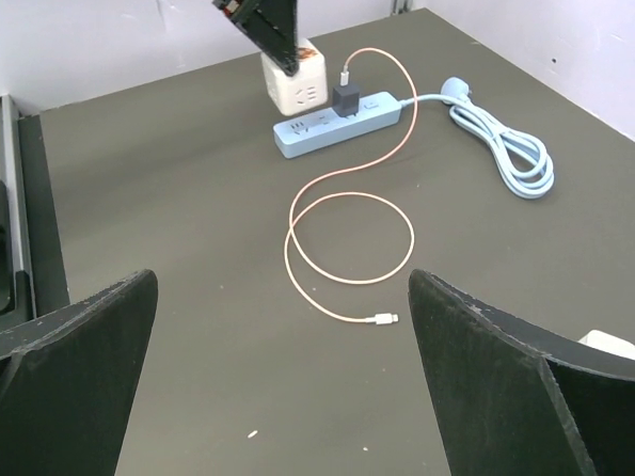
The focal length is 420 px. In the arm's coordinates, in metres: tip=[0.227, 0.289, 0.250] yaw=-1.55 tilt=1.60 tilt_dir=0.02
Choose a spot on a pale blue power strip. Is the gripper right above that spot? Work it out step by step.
Pale blue power strip: at (301, 135)
Where the gripper would land: (288, 448)
Gap right in the picture: about 0.016 m
Gap up in the picture: about 0.347 m
Picture right, in the arm's axes = (cos(yaw), sin(yaw)) = (cos(-1.55), sin(-1.55)) = (0.021, -1.000)
Picture up, in the arm's axes = (-sin(yaw), cos(yaw)) = (1.000, 0.021)
Move = gap right * picture right + gap up * picture up = 0.016 * (0.021, -1.000) + 0.347 * (1.000, 0.021) = (0.347, -0.009) m
Target = tip + move = (0.227, 0.289) + (0.347, -0.009) = (0.574, 0.280) m
Length of the move = sqrt(0.347^2 + (-0.009)^2) = 0.347 m
Lined up (within 0.02 m)? 0.347 >= 0.02, so no
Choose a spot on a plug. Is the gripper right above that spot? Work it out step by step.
Plug: at (295, 94)
Where the gripper would land: (288, 448)
Gap right in the picture: about 0.008 m
Gap up in the picture: about 0.314 m
Picture right, in the arm's axes = (cos(yaw), sin(yaw)) = (cos(-1.55), sin(-1.55)) = (0.021, -1.000)
Picture up, in the arm's axes = (-sin(yaw), cos(yaw)) = (1.000, 0.021)
Move = gap right * picture right + gap up * picture up = 0.008 * (0.021, -1.000) + 0.314 * (1.000, 0.021) = (0.314, -0.001) m
Target = tip + move = (0.227, 0.289) + (0.314, -0.001) = (0.541, 0.288) m
Length of the move = sqrt(0.314^2 + (-0.001)^2) = 0.314 m
Lined up (within 0.02 m)? 0.314 >= 0.02, so no
